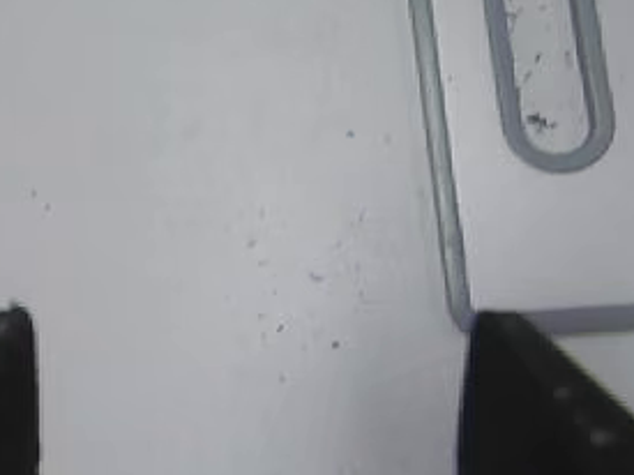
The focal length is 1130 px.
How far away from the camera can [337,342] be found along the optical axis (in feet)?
1.42

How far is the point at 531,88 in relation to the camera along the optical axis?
1.421 feet

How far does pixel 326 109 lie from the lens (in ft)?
1.44

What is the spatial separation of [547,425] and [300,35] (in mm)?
359

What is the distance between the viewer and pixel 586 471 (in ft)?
0.30

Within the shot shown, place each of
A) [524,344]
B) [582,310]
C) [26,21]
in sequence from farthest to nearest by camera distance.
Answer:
[26,21], [582,310], [524,344]

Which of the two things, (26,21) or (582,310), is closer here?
(582,310)

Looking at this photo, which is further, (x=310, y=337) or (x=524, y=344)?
(x=310, y=337)

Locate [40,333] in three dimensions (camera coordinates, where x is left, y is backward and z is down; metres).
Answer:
(0.107, -0.439, 0.037)

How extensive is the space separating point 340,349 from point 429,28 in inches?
4.97

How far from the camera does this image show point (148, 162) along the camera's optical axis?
44.2 cm

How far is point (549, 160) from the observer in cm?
42.4

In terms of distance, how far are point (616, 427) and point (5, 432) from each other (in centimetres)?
5.3

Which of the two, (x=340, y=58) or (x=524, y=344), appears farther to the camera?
(x=340, y=58)

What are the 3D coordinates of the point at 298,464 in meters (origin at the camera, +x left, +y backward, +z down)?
(0.007, -0.429, 0.082)

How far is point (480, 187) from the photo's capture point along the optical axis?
428 mm

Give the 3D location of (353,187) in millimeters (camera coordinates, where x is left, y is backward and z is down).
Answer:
(-14, -436, -19)

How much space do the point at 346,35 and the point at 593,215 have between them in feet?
0.37

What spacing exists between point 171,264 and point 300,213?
5.4 cm

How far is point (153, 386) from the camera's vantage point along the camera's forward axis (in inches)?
17.11

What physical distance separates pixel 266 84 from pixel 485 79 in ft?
0.28

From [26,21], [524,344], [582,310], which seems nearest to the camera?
[524,344]

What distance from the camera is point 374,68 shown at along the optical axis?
440 mm
